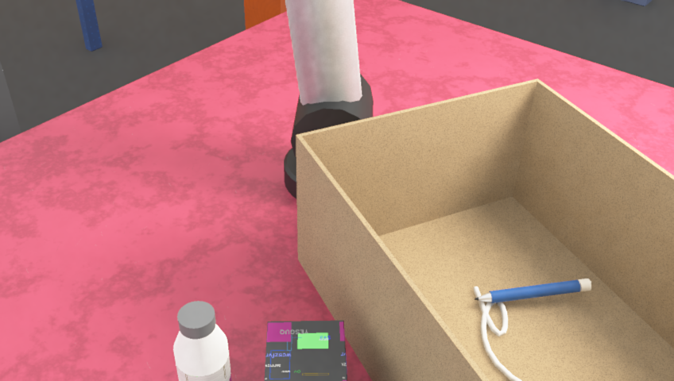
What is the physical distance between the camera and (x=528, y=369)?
2.281 ft

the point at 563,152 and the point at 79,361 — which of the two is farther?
the point at 563,152

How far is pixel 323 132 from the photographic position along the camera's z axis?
0.721 metres

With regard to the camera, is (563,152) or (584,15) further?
(584,15)

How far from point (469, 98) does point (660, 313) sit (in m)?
0.297

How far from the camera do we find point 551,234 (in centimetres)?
85.6

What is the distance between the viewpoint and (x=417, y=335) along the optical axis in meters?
0.559

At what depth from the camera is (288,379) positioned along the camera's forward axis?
0.593 m

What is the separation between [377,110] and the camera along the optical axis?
1.082 m

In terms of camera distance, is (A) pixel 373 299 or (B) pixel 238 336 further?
(B) pixel 238 336

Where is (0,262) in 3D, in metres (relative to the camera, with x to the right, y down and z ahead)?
(-0.379, 0.081, 0.803)

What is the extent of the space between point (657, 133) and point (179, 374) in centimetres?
78.7

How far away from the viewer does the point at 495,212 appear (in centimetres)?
88.8

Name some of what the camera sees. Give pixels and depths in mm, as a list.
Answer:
- marker [536,290]: 750 mm

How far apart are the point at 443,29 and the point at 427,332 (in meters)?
0.883

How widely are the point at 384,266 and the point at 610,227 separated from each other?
1.011 feet

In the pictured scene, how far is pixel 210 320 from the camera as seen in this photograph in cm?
57.5

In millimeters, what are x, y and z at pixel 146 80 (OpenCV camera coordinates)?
(-305, -176, 1140)
